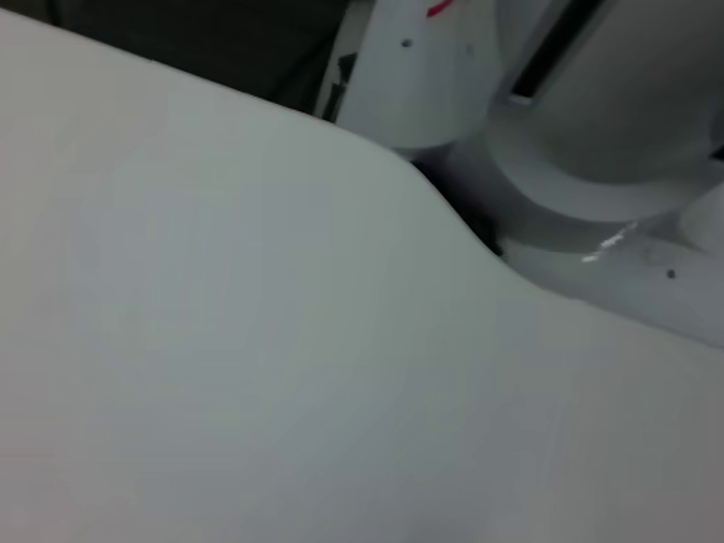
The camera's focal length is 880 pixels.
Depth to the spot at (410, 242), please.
About 23.3 cm.
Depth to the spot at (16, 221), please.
About 22.1 cm.
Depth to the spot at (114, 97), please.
About 23.3 cm.
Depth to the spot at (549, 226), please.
About 75.9 cm.
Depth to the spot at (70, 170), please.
About 22.6 cm.
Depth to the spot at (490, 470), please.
About 22.1 cm.
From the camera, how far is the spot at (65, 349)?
It's 21.5 cm away.
